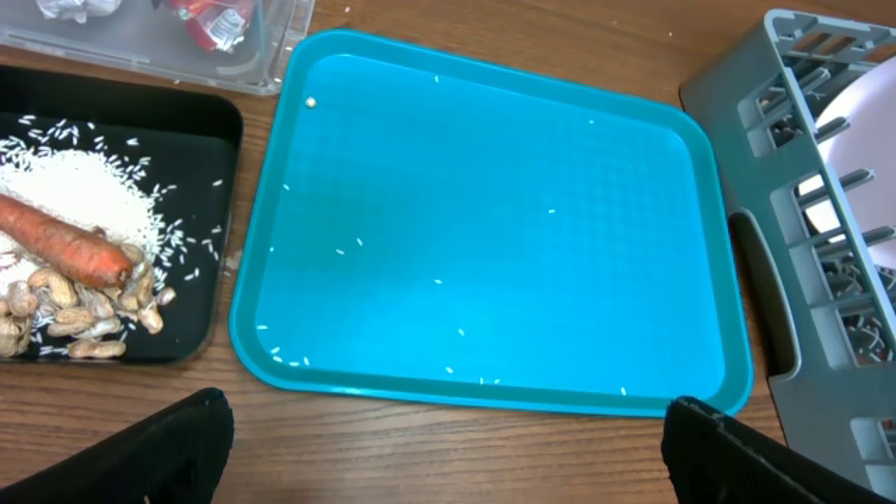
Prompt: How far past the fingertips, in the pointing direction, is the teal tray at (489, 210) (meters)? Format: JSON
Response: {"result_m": 0.287}

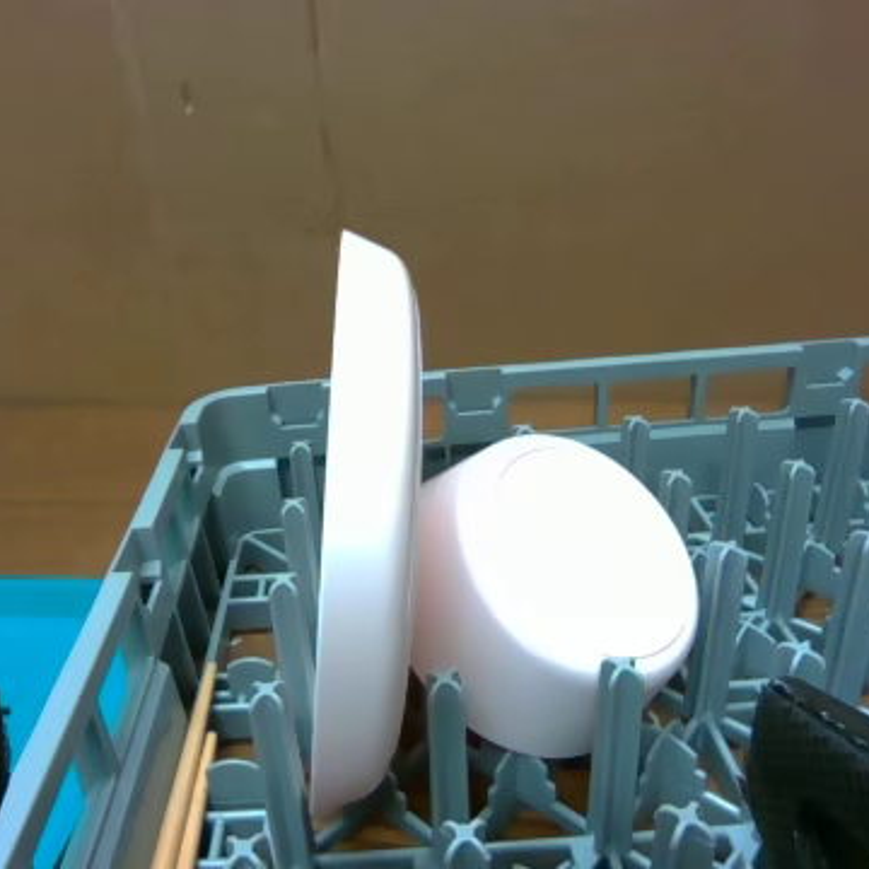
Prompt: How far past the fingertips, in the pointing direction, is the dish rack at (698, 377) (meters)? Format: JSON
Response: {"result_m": 0.303}

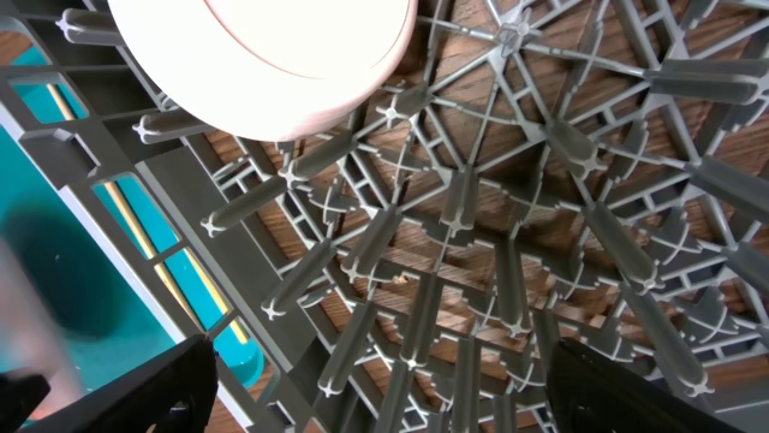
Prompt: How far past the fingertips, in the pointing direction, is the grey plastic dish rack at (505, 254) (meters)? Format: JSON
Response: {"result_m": 0.122}

